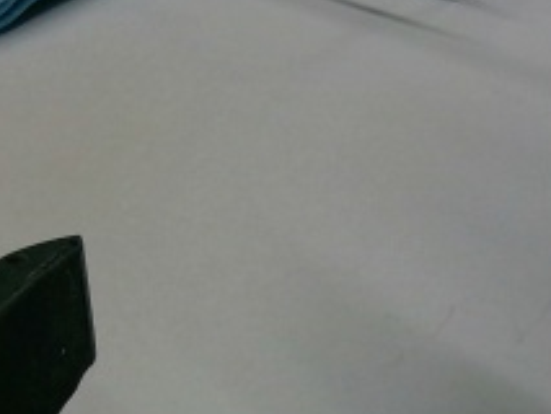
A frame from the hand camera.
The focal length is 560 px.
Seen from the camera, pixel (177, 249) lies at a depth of 19.0 cm.
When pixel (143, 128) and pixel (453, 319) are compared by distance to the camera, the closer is pixel (453, 319).
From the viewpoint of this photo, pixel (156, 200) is 20.7 cm away.
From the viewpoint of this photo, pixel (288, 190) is 19.5 cm away.
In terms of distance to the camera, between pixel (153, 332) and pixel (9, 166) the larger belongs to pixel (9, 166).
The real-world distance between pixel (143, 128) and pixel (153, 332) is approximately 9.7 cm.
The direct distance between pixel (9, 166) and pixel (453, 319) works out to 19.1 cm.
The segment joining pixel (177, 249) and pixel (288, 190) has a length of 4.2 cm.
